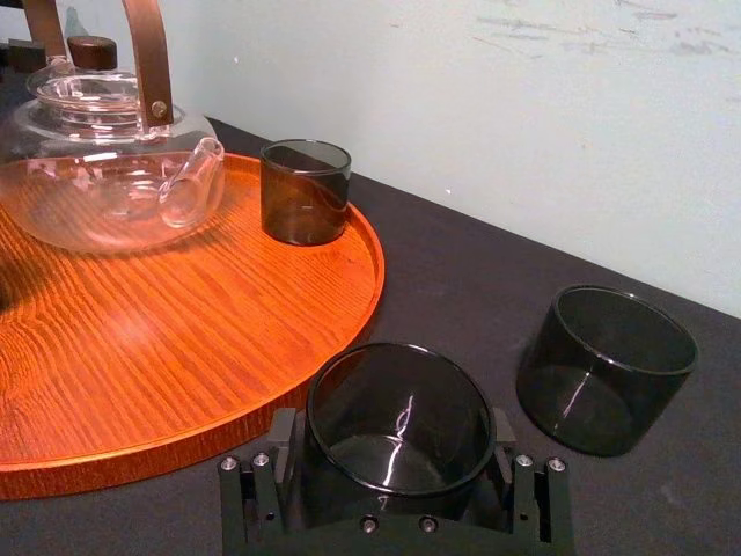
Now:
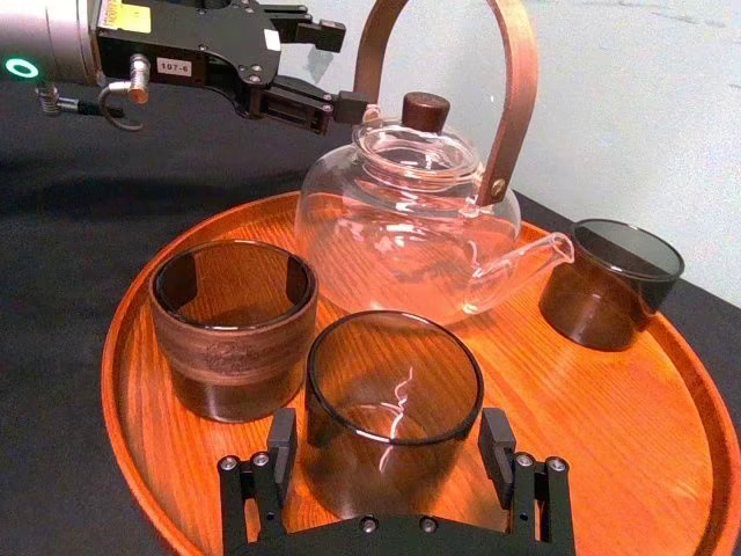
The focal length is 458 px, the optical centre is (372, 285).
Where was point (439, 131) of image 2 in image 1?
[114, 69]
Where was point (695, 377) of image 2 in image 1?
[372, 246]
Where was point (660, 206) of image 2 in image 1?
[377, 135]
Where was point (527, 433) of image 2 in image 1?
[222, 313]
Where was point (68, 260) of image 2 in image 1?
out of view
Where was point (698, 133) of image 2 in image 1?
[385, 69]
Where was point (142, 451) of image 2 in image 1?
out of view
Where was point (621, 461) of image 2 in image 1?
[300, 318]
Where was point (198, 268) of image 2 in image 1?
out of view
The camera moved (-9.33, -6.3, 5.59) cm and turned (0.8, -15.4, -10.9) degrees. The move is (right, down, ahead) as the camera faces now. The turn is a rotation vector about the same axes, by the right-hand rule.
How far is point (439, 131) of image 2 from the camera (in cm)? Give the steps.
Same point in image 1: (114, 69)
Lens distortion: small
Without the rotation = (114, 69) rotated by (-0.8, 15.4, 10.9) degrees = (297, 67)
Shift in x = 297 - 439 = -142 px
Pixels from centre = 297 - 372 = -75 px
Depth = (focal length · move right - pixels from centre · move ahead) / shift = (458 · (-9.33) - (-75) · 5.59) / (-142) = (-4273.14 - (-419.25)) / (-142) = -3853.89 / (-142) = 27.1 cm
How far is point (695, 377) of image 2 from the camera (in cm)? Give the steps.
Same point in image 1: (372, 246)
Lens distortion: small
Without the rotation = (372, 246) rotated by (-0.8, 15.4, 10.9) degrees = (505, 264)
Shift in x = 505 - 695 = -190 px
Pixels from centre = 505 - 372 = 133 px
Depth = (focal length · move right - pixels from centre · move ahead) / shift = (458 · (-9.33) - 133 · 5.59) / (-190) = (-4273.14 - 743.47) / (-190) = -5016.61 / (-190) = 26.4 cm
